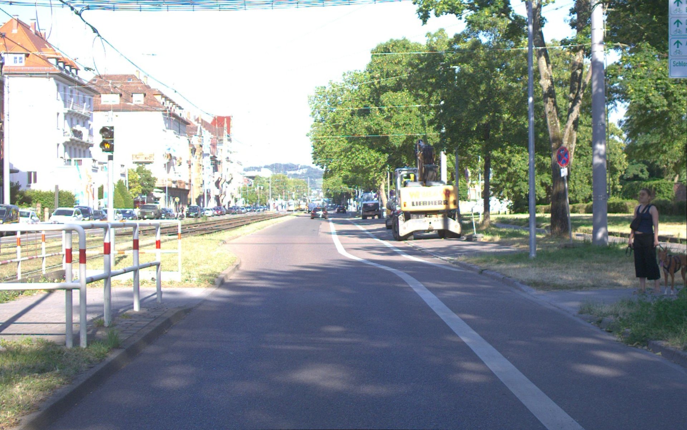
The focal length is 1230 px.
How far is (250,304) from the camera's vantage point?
1805 centimetres

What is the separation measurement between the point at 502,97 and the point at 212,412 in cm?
5209

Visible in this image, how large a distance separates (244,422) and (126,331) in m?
4.77

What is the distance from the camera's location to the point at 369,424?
28.0ft

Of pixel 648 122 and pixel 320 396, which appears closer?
pixel 320 396

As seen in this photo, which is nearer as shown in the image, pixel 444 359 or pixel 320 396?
pixel 320 396

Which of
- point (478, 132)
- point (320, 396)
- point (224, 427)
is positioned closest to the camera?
point (224, 427)

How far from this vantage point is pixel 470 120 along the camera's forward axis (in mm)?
60355

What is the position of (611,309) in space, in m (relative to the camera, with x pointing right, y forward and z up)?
(3.63, 16.44, -1.32)

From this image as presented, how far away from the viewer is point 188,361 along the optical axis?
11857mm

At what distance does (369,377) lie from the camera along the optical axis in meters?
10.8

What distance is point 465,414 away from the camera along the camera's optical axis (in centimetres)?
900

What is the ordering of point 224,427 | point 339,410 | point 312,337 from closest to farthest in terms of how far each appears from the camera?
1. point 224,427
2. point 339,410
3. point 312,337

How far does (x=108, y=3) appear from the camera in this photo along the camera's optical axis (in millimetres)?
32963

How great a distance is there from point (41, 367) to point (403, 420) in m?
3.19

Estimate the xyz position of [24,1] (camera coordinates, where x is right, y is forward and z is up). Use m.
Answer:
(-8.70, 33.72, 5.72)

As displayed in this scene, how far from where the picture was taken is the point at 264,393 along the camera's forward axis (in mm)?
9780

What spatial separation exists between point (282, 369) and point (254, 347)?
1.74m

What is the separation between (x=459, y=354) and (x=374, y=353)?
0.88m

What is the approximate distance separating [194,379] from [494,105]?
4758 centimetres

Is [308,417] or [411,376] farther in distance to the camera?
[411,376]

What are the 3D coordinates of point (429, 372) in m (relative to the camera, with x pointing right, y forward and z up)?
(0.80, 11.20, -1.47)

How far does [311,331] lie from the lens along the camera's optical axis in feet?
48.0
